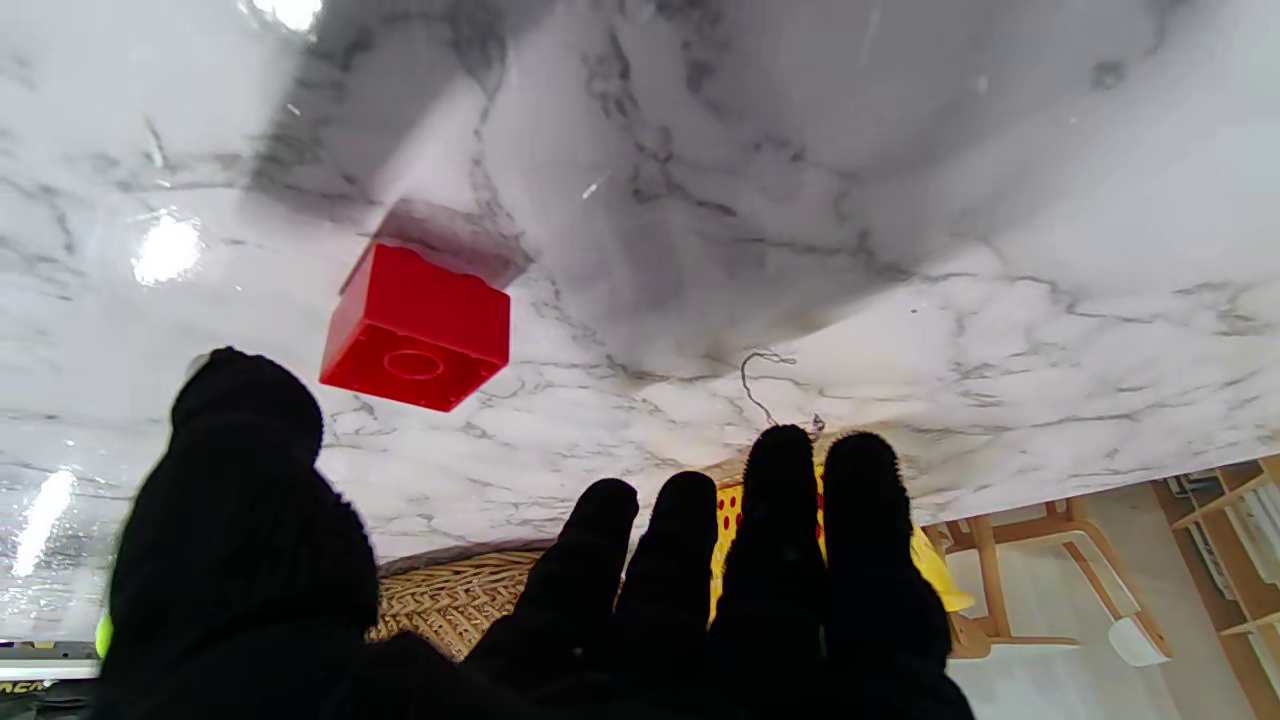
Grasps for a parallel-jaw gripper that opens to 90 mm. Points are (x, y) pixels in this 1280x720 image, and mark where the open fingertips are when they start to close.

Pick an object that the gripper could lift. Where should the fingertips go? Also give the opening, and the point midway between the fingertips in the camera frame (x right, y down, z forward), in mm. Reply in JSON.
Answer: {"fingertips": [[292, 263], [520, 341]], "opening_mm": 55, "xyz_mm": [-50, -18, 131]}

